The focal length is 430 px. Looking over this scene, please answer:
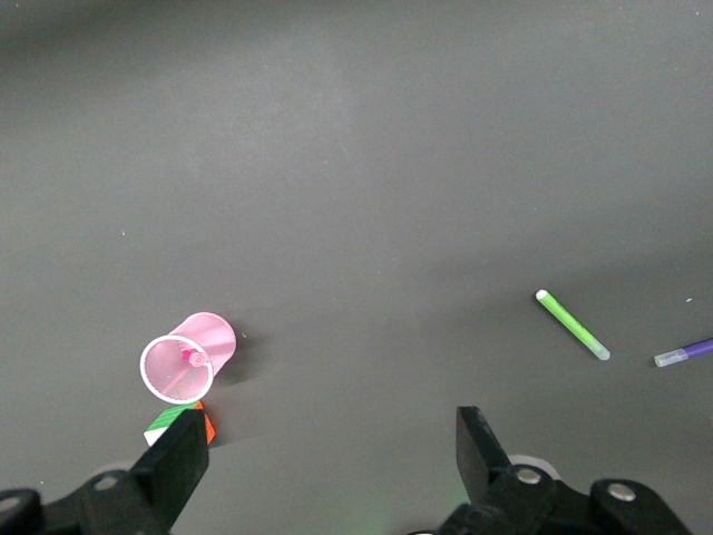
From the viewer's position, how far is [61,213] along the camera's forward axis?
0.579 metres

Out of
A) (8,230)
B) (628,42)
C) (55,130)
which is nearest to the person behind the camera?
(628,42)

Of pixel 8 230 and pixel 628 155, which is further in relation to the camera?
pixel 8 230

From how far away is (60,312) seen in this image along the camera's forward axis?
614 mm

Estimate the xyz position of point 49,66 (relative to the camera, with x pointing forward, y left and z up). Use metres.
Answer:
(0.534, 0.387, 0.257)

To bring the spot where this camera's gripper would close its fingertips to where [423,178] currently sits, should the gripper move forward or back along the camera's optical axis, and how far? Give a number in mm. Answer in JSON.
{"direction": "forward", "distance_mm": 374}

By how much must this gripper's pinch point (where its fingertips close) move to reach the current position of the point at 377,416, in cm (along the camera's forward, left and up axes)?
(45.7, -3.5, -14.5)

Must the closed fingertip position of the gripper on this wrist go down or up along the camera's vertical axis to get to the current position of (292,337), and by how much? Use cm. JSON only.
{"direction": "down", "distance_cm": 2.8}

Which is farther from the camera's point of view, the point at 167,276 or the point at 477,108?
the point at 167,276

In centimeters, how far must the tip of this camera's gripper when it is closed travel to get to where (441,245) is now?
42.1

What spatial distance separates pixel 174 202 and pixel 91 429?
15.13 inches

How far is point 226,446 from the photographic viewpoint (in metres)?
0.649

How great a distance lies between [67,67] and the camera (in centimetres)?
53.3

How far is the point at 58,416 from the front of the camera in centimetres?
65.5

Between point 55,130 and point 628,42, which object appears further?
point 55,130

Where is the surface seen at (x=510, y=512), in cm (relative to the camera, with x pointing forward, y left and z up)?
(9.1, -3.2, -5.1)

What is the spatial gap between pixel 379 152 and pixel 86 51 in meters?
0.381

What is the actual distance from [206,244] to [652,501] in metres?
0.560

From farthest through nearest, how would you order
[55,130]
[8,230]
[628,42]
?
[8,230] > [55,130] > [628,42]

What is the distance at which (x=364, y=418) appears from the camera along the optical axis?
0.624m

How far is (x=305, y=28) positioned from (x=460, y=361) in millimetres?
466

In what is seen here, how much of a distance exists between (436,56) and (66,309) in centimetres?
60.4

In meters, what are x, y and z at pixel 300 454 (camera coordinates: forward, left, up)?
(0.644, 0.089, -0.272)

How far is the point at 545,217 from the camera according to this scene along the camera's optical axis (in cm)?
54.0

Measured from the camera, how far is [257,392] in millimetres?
625

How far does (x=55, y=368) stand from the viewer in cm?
63.6

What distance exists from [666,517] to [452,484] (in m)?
0.616
